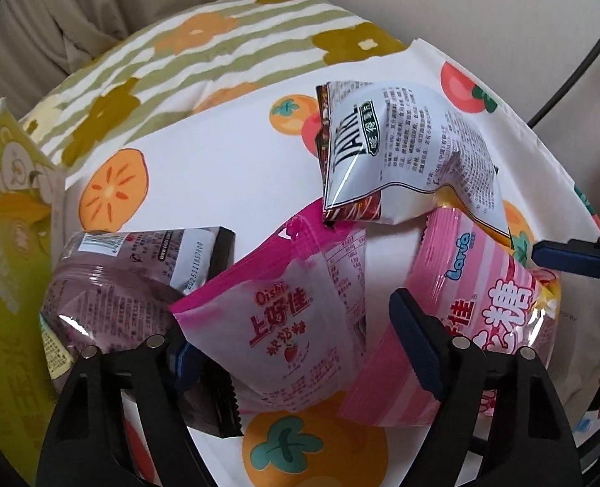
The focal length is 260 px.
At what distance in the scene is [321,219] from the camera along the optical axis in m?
0.10

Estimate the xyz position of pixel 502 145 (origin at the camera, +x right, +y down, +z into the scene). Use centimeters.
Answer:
(17.9, -8.3, 16.1)

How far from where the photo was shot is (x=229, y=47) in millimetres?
500

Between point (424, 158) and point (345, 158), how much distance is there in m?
0.04

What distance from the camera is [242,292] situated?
7.4 centimetres

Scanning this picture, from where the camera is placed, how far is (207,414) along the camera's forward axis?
0.246 feet

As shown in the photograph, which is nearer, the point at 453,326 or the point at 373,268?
the point at 453,326

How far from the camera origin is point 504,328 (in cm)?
7.7

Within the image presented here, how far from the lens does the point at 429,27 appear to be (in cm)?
47.7

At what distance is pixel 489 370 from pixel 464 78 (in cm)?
25.8

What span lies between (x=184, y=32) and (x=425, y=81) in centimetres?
78.3

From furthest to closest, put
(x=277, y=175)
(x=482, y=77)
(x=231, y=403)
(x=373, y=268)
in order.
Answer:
(x=482, y=77) → (x=277, y=175) → (x=373, y=268) → (x=231, y=403)

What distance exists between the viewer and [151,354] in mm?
65

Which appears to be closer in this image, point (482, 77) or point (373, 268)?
point (373, 268)

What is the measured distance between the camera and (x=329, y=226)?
0.331 ft

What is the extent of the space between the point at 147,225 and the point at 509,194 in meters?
0.28

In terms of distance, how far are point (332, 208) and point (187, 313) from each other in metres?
0.07

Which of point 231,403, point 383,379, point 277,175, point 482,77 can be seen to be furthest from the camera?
point 482,77

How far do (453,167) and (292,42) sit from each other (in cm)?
61.3

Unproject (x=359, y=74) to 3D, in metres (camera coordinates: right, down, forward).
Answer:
(0.055, -0.159, 0.199)

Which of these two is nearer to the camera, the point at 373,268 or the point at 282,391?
the point at 282,391

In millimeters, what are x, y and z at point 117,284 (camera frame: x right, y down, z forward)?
(-74, 18, 83)

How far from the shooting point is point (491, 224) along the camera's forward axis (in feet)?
0.33
